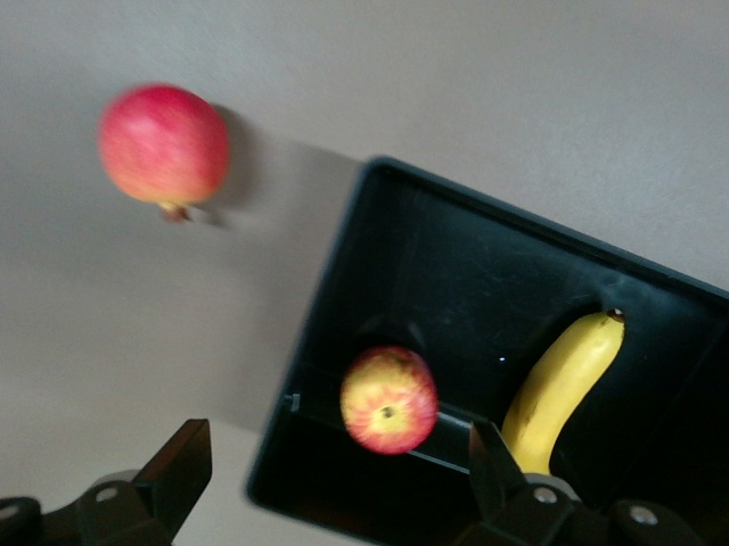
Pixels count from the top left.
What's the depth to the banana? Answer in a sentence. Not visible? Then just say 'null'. From the viewpoint of this photo, the banana is 32.2cm away.
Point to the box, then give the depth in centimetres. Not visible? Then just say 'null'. (456, 262), 33.7cm
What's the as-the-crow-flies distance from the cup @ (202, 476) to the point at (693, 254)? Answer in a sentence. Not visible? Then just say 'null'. null
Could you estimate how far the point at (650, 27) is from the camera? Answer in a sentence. From where the picture was taken, the point at (650, 27) is about 28.9cm away.
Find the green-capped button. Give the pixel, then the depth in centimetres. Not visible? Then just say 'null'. null
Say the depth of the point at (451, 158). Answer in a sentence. In this image, the depth of the point at (451, 158) is roughly 31.8cm.
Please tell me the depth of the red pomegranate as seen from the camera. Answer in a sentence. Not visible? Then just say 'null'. From the viewpoint of this photo, the red pomegranate is 25.8cm away.
